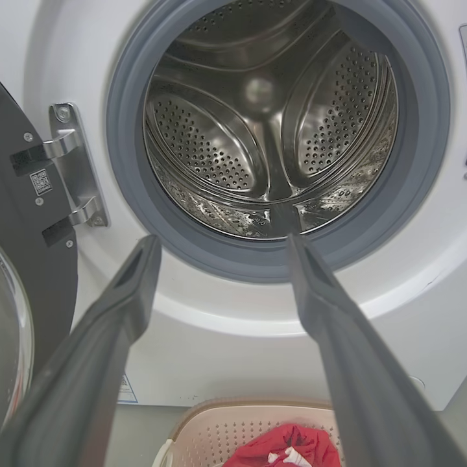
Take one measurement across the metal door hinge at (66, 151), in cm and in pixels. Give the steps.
Real span ≈ 12.4 cm
Opposite edges: (53, 105), (87, 223)
Apparent span = √((87 − 53)² + (223 − 105)²) = 123 px
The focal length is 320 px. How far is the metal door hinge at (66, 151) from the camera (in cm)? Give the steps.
Depth = focal length × real span / apparent span = 320 × 12.4 / 123 = 32.3 cm
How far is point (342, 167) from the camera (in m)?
0.716
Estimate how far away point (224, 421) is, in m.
0.460
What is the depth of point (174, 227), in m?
0.389
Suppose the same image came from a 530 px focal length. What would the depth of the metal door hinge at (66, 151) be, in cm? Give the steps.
Depth = focal length × real span / apparent span = 530 × 12.4 / 123 = 53.4 cm
